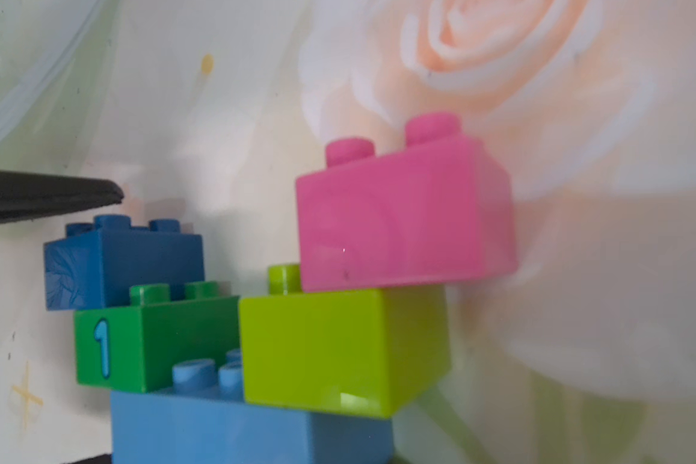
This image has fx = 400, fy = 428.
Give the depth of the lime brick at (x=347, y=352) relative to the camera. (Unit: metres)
about 0.069 metres
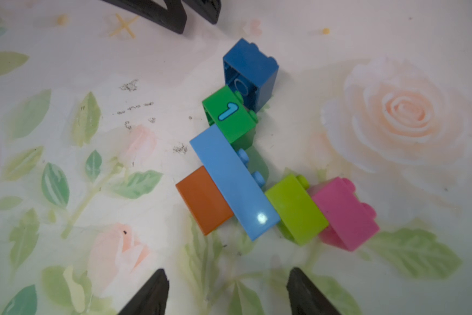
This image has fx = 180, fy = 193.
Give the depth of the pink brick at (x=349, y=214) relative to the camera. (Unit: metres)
about 0.094 metres
